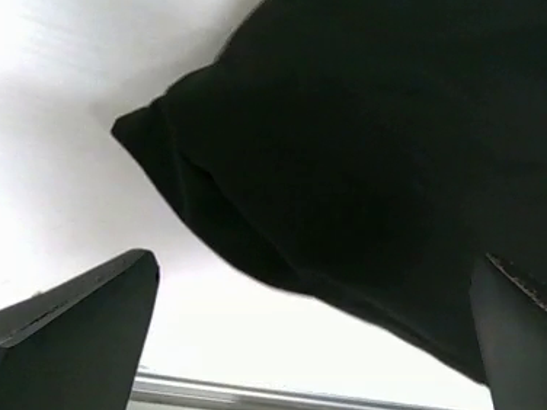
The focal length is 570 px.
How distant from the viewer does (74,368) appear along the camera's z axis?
4.32 inches

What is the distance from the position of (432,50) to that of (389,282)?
0.377 feet

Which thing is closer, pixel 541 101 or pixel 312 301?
pixel 541 101

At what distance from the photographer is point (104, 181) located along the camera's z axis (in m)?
0.250

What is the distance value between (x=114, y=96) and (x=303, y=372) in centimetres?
19.4

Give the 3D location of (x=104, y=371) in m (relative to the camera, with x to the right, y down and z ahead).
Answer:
(-0.035, 0.035, 0.122)

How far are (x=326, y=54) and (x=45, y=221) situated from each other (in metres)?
0.143

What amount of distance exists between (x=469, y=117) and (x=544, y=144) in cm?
3.9

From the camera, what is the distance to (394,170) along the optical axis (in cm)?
24.5

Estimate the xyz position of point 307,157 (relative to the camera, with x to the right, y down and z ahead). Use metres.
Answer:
(0.015, -0.020, 0.238)

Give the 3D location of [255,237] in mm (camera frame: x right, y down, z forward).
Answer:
(-8, 15, 258)

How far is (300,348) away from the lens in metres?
0.323

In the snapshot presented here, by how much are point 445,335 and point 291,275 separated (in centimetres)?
9.5

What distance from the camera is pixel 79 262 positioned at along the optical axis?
0.275 m

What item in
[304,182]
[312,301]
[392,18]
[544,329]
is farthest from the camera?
[312,301]

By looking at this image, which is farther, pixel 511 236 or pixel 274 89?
pixel 511 236

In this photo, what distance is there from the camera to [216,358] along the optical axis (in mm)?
322

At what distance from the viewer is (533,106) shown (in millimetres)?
230

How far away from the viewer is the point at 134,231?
0.267 meters

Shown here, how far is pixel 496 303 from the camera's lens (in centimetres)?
12.2

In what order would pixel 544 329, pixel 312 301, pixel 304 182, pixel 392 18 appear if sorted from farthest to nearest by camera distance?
pixel 312 301
pixel 304 182
pixel 392 18
pixel 544 329

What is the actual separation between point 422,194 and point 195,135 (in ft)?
0.336

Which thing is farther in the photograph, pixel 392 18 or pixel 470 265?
pixel 470 265
